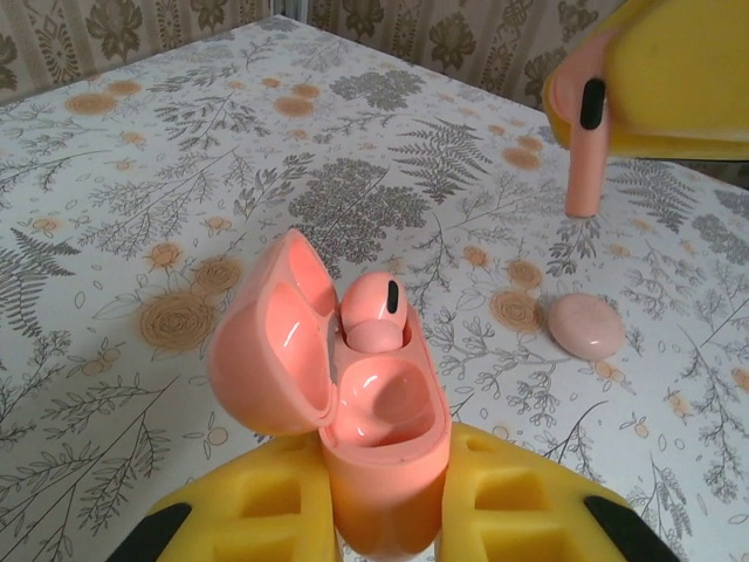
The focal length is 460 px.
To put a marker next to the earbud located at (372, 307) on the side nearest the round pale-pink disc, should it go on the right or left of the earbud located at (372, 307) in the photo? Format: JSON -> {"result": "right"}
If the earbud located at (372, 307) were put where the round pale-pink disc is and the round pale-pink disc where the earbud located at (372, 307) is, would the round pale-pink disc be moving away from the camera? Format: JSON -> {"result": "no"}
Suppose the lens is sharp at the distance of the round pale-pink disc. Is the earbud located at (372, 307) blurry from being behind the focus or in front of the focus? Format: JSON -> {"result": "in front of the focus"}
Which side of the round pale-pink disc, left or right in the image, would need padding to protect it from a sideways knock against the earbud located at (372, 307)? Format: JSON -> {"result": "left"}
